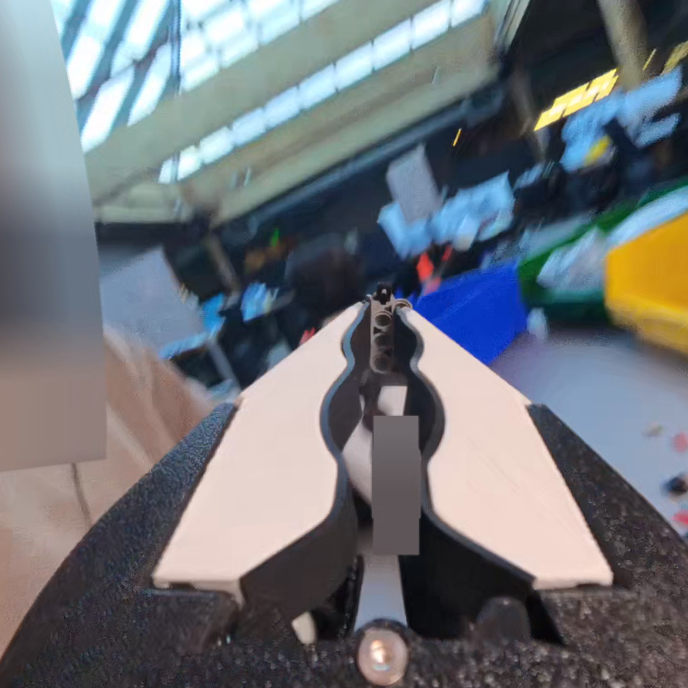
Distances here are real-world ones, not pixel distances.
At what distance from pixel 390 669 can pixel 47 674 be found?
0.039 m

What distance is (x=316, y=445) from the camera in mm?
85

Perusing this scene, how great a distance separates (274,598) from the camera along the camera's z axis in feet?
0.213

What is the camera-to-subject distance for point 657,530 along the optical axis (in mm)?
65

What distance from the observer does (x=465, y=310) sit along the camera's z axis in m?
0.607

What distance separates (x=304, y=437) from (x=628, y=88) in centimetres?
621.1

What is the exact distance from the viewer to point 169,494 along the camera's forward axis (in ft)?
0.254

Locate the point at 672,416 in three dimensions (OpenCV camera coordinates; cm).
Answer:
(26.0, 5.8, 33.9)

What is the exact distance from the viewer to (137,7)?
525.1cm

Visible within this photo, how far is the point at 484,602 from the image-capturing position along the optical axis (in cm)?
6.6

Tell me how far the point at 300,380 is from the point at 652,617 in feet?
0.239

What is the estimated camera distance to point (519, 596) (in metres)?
0.059

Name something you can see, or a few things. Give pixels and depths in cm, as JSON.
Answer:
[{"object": "black pin", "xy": [380, 293], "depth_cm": 14.8}, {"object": "blue bin", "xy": [476, 311], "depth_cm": 62.5}]

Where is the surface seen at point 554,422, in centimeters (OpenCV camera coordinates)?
(4.2, 1.6, 8.6)
